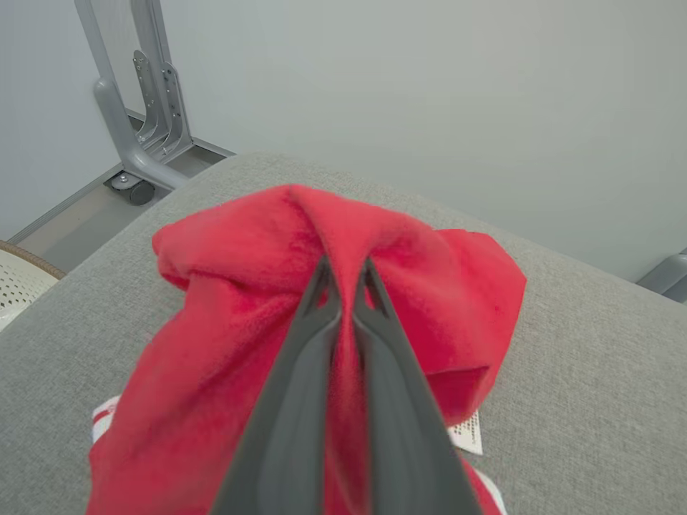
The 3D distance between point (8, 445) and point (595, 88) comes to 23.9in.
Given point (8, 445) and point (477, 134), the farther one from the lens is point (477, 134).
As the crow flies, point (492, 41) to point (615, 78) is 5.9in.
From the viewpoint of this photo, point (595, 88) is 16.4in away.
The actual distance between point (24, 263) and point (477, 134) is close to 25.6in.
